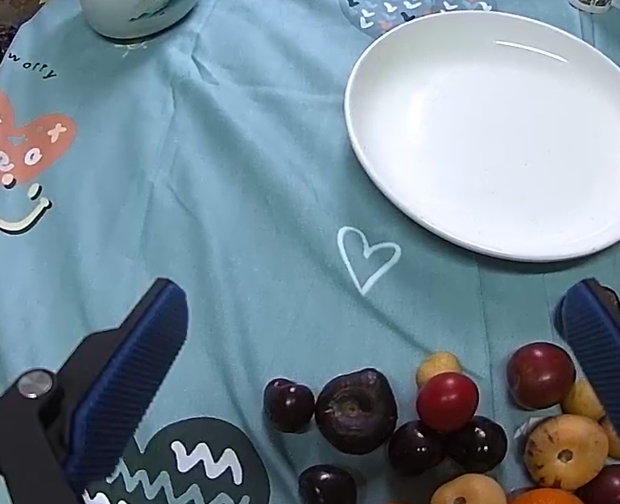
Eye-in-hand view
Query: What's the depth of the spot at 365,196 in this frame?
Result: About 35 centimetres
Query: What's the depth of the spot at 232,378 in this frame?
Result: About 29 centimetres
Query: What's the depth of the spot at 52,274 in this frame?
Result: About 32 centimetres
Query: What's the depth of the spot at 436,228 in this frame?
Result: About 29 centimetres
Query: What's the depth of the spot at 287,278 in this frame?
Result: About 32 centimetres
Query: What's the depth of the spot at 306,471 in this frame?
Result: About 25 centimetres
